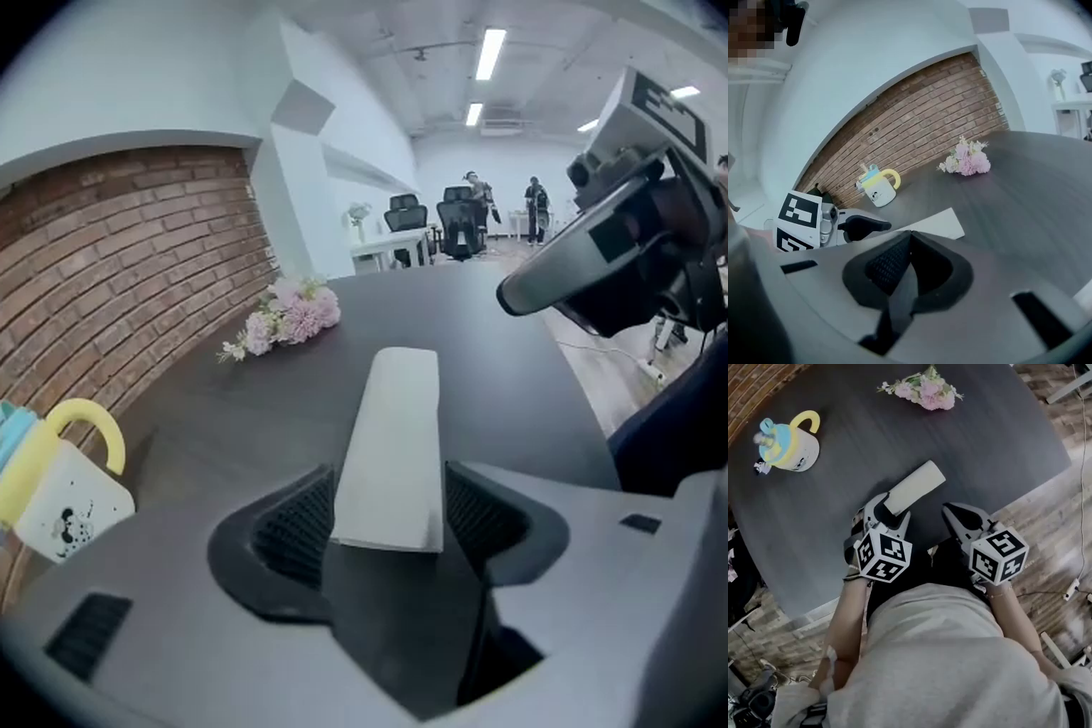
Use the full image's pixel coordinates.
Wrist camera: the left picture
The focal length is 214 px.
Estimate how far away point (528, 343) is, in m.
0.227
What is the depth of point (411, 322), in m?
0.319
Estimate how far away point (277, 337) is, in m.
0.313
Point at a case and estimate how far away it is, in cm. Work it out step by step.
Location: (397, 425)
Edges: (347, 450), (440, 450)
Apparent size = 440 - 347 = 93 px
Actual size ≈ 5.9 cm
Distance = focal length × actual size / apparent size = 214 × 5.9 / 93 = 13.6 cm
